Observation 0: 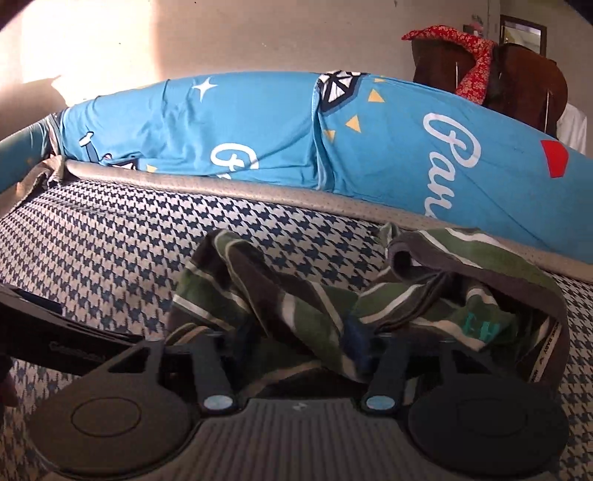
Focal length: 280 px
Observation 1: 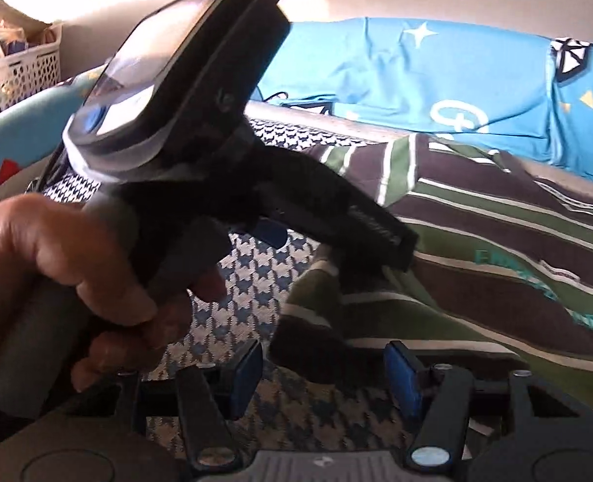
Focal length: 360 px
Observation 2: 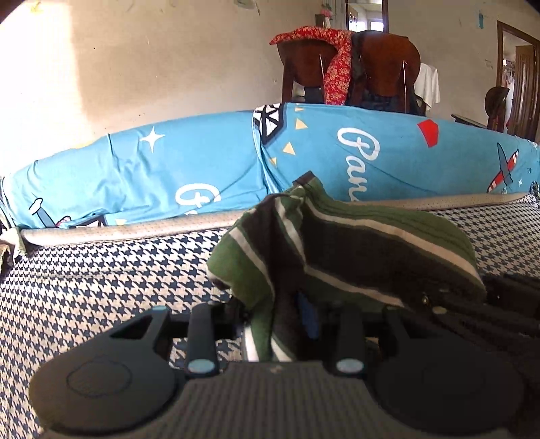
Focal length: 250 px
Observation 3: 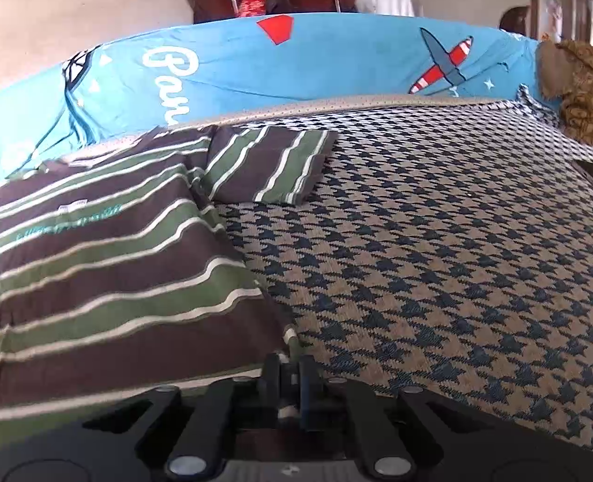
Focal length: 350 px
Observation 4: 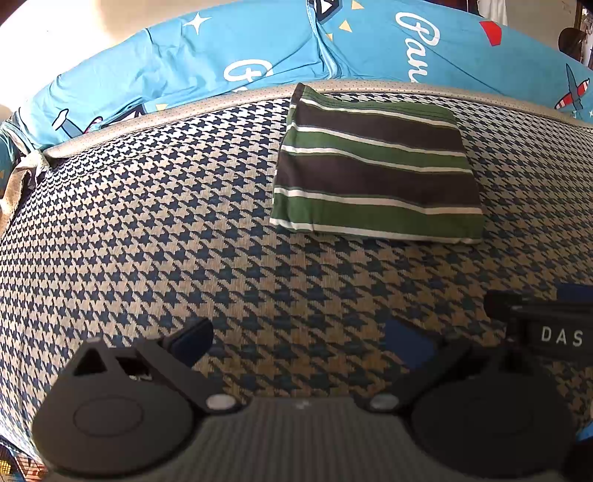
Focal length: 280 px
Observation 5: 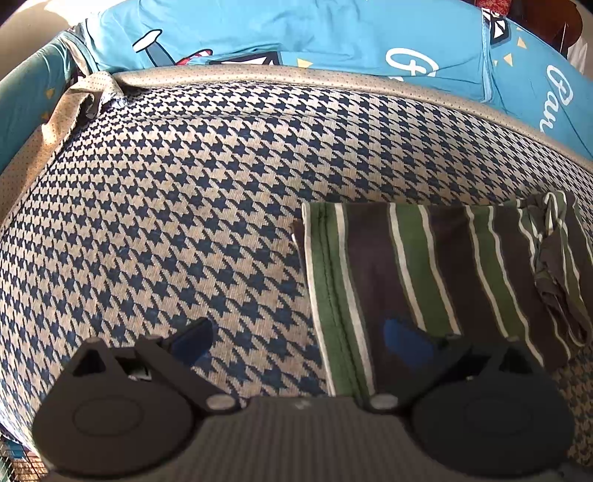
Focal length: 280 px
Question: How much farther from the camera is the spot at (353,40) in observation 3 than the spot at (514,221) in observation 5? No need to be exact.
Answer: 0.30 m.

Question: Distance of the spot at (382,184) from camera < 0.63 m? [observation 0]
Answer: Yes.

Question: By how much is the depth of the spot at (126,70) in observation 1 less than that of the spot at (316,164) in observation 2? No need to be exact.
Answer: 0.30 m.

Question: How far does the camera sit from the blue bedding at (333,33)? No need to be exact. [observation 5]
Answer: 0.29 m.

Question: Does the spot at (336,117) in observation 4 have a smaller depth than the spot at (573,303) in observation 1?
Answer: No.

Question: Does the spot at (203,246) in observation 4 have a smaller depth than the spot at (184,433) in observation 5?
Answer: No.

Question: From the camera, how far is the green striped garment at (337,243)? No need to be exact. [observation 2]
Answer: 0.17 m.

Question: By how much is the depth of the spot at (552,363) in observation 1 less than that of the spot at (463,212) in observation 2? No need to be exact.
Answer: 0.25 m.

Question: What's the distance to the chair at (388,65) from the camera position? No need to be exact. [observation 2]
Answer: 0.88 m.

